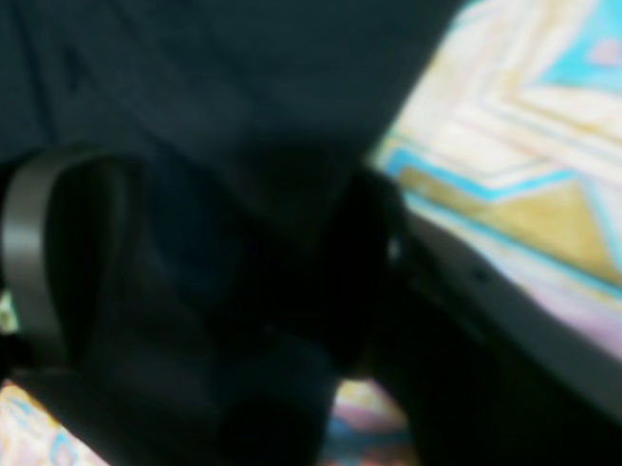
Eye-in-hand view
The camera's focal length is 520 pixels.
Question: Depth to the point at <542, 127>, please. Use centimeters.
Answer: The point at <542, 127> sits about 9.7 cm away.

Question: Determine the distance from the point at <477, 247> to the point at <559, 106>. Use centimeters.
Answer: It's about 2.7 cm.

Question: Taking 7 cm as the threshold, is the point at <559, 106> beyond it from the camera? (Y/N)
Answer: Y.

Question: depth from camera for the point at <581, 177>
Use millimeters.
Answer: Roughly 97 mm from the viewpoint.

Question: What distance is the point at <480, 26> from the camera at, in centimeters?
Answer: The depth is 9.5 cm.

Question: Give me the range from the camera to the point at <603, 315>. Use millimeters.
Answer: The depth is 102 mm.

